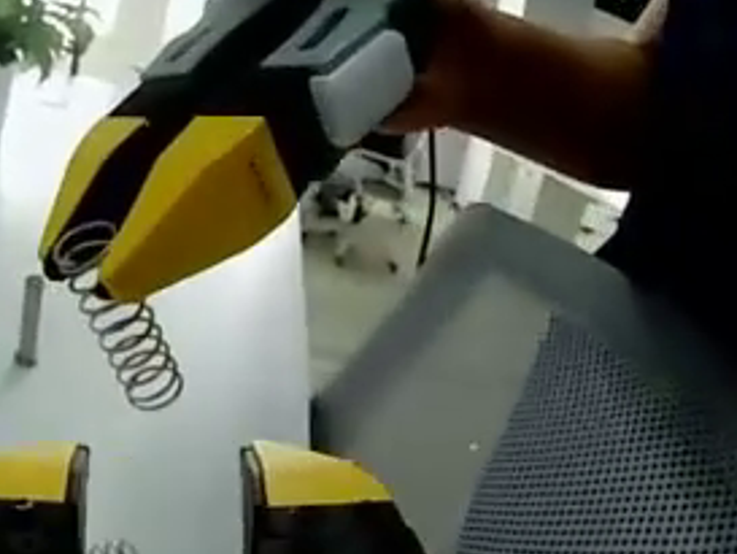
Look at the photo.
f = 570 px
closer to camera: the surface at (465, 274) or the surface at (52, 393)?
the surface at (52, 393)
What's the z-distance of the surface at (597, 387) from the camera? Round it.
about 9 inches
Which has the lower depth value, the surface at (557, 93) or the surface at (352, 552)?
the surface at (352, 552)
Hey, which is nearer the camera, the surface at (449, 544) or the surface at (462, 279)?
the surface at (449, 544)
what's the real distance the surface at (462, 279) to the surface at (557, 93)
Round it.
about 5 inches
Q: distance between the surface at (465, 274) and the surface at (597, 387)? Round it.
about 5 inches
